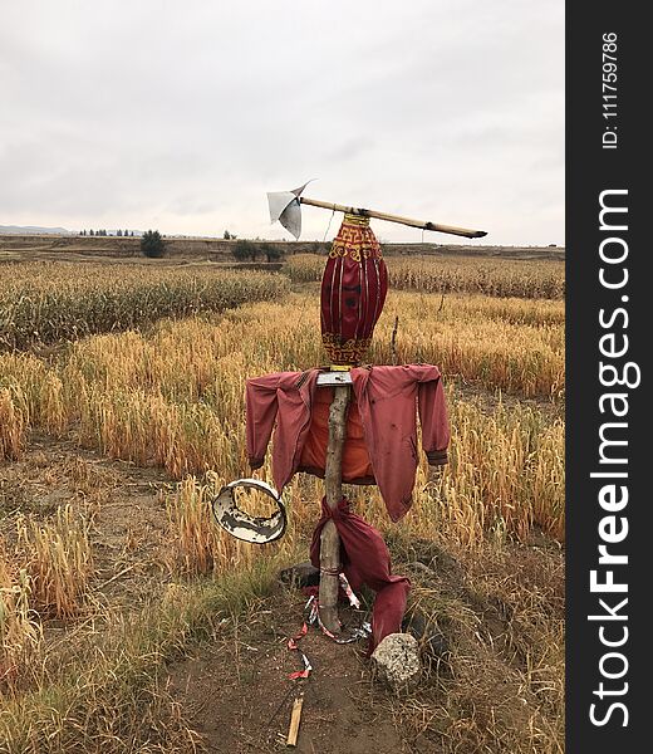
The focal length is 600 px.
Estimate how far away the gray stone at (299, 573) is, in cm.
311.5
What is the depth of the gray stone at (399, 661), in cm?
246.3
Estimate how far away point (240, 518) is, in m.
2.709
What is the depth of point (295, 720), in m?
2.262
